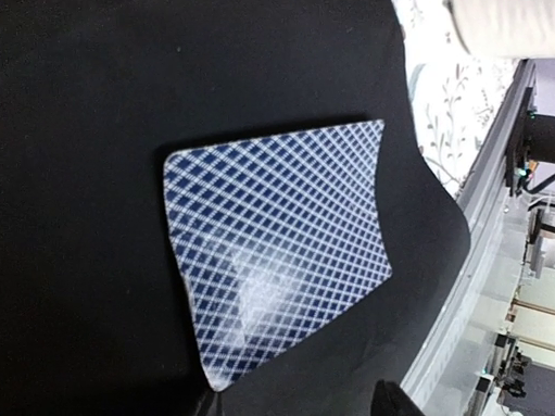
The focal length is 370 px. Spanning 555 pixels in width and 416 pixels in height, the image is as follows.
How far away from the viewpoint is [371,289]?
128 millimetres

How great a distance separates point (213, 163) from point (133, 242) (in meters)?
0.025

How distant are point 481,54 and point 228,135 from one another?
0.651 ft

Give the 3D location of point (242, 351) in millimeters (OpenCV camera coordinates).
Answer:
(-9, 38, 93)

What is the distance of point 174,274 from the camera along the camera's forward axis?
7.9 centimetres

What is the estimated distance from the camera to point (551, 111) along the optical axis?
1.814 ft

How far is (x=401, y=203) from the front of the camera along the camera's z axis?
0.141 meters

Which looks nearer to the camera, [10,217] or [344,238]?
[10,217]

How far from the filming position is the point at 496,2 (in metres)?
0.155

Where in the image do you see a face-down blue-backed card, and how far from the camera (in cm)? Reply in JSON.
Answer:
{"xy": [277, 249], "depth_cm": 9.7}

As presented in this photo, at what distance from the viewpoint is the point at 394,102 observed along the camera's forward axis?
0.136 metres

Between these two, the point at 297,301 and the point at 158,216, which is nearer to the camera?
the point at 158,216

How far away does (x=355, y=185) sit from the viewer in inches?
4.68

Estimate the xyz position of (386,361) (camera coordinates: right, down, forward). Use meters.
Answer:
(0.043, 0.062, 0.136)

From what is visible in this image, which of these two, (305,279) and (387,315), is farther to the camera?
(387,315)

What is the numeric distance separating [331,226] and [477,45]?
16.6 centimetres

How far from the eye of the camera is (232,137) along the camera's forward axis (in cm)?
8.4

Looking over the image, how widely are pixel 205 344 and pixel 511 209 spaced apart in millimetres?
461
